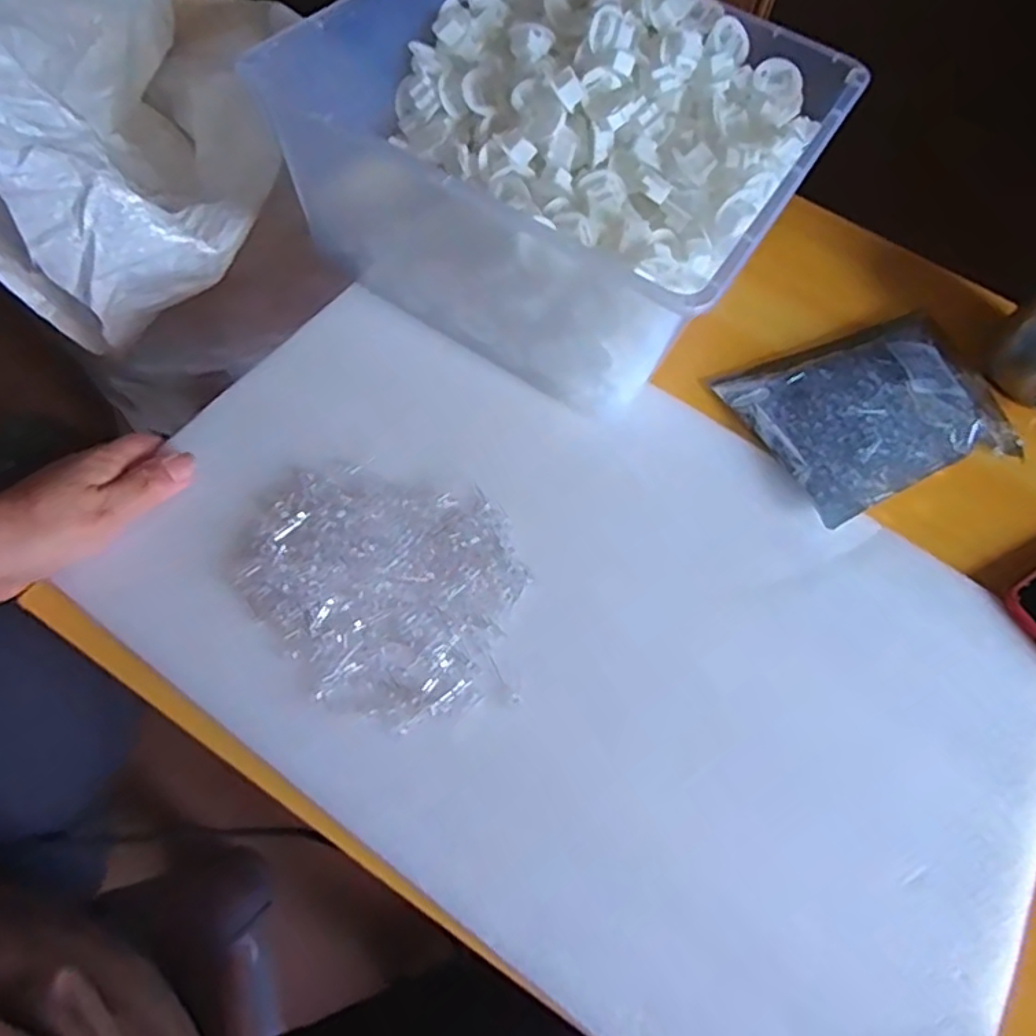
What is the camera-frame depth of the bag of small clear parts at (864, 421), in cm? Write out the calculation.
Opposite edges: (709, 384), (1021, 455)
Actual size across the line of sight ~ 22.2 cm
Size in the image = sqrt((1021 - 709)**2 + (455 - 384)**2) = 320 px
Focal length ~ 770 px
Depth = focal length * actual size / size in the image = 770 * 22.2 / 320 = 53.4 cm
